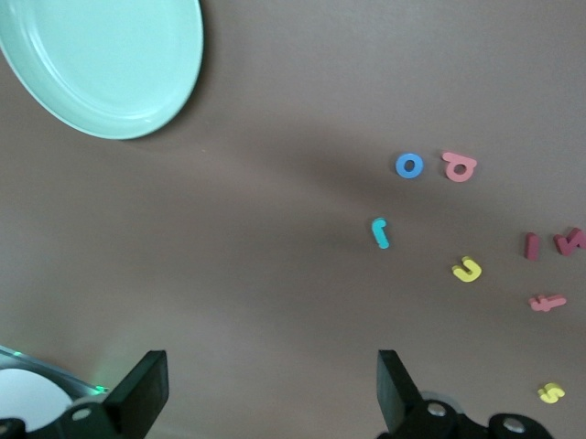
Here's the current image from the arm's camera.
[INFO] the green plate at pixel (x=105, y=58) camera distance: 33.8 cm
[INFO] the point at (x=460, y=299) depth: 39.4 cm
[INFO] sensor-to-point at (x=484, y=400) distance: 44.7 cm
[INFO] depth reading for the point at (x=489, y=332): 40.7 cm
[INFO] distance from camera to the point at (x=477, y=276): 37.4 cm
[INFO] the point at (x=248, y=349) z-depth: 46.4 cm
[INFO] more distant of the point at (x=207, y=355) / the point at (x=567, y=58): The point at (x=207, y=355)
